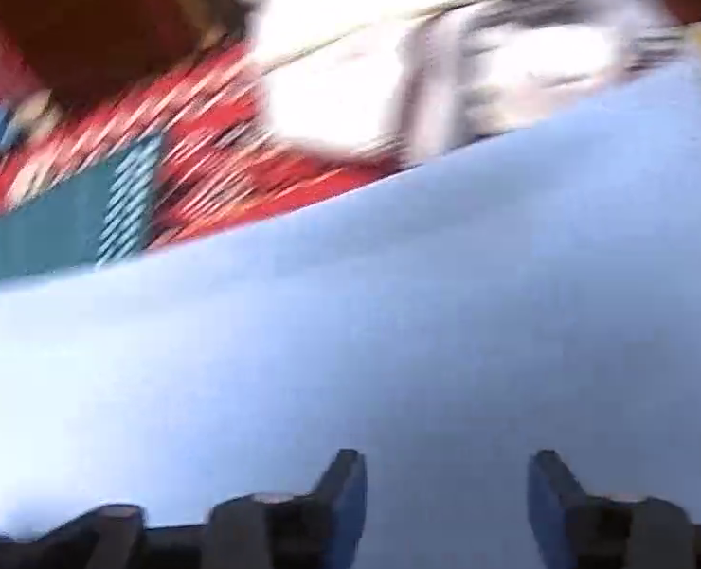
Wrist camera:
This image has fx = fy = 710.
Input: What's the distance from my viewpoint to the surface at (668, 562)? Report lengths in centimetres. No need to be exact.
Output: 7 cm.
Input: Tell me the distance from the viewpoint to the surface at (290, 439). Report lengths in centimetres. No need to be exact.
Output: 32 cm.
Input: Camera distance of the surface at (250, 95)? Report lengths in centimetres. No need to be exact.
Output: 53 cm.
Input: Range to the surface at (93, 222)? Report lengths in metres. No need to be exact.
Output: 0.52 m.
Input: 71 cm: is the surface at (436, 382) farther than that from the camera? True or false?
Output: False.
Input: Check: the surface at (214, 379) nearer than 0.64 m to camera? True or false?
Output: True.
